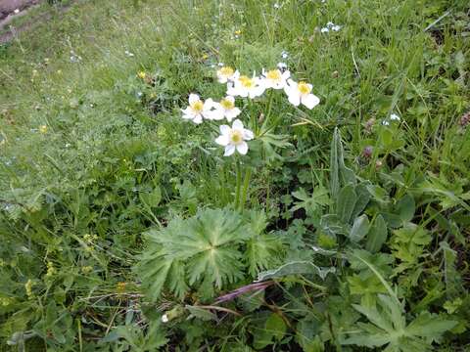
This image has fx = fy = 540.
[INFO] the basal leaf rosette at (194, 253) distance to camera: 46cm
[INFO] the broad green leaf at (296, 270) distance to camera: 49cm
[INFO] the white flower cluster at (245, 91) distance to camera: 49cm
